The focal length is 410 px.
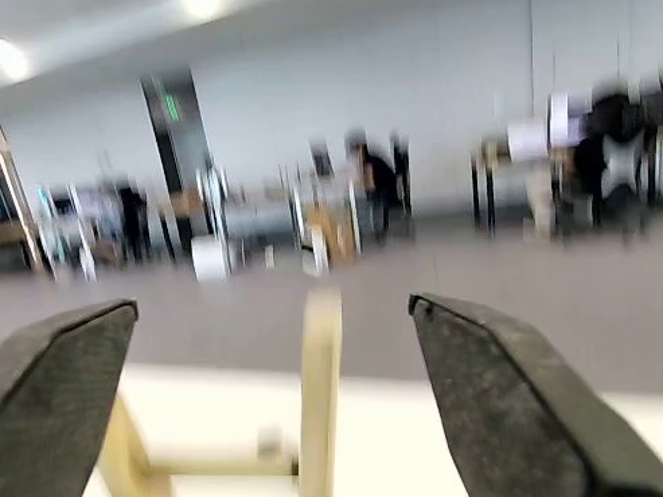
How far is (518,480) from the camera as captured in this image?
0.209 feet

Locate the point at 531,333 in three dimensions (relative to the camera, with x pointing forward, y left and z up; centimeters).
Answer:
(7.1, -3.3, -1.4)

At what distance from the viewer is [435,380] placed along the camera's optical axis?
9.4cm

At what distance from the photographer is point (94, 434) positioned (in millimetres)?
74

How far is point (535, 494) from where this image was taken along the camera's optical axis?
60 millimetres

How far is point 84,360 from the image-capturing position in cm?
7.1

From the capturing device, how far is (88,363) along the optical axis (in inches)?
2.87

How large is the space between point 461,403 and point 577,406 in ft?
0.080

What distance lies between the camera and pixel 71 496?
2.61 inches

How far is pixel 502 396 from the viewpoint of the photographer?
2.65 inches

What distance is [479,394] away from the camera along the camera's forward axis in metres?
0.073

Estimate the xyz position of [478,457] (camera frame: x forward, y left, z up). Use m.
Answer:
(0.074, -0.025, -0.037)

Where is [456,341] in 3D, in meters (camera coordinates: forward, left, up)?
(0.082, -0.024, -0.018)
